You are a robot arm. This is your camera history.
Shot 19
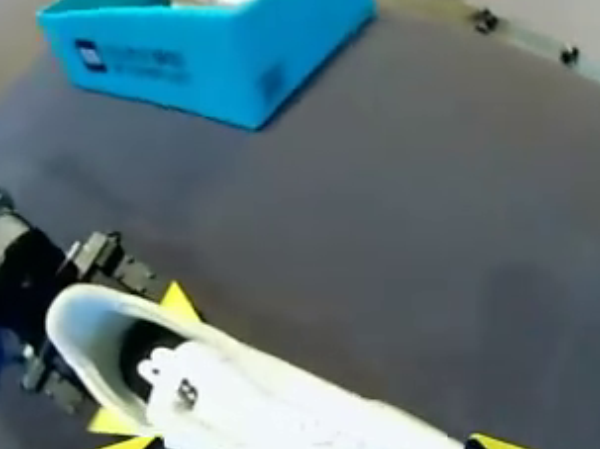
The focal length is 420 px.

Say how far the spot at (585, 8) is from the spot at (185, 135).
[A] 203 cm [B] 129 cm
A
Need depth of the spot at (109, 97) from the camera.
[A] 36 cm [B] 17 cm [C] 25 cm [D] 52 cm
D
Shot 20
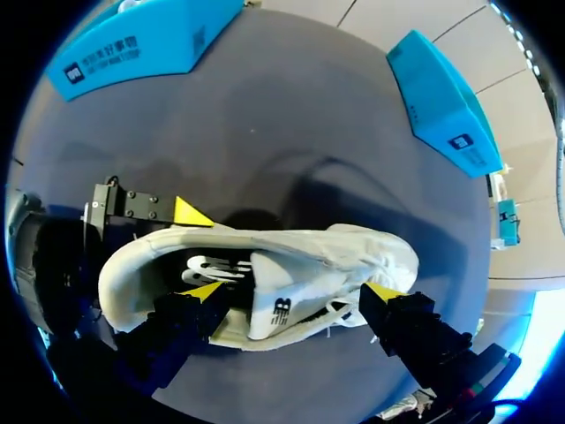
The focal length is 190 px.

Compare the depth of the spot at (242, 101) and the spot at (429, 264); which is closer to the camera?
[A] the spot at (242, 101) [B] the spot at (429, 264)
A
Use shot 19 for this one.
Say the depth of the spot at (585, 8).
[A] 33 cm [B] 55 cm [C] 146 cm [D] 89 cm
C
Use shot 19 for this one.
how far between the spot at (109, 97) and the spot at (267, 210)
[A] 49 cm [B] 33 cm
B
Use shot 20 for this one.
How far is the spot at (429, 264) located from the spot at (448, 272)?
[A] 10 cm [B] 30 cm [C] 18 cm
A
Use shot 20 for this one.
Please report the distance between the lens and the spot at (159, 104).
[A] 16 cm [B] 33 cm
A
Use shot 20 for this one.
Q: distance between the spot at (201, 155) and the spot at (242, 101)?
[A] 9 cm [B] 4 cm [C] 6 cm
A
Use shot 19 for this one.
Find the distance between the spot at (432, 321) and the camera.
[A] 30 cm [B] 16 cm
A
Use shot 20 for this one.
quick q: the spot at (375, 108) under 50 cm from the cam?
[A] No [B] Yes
B
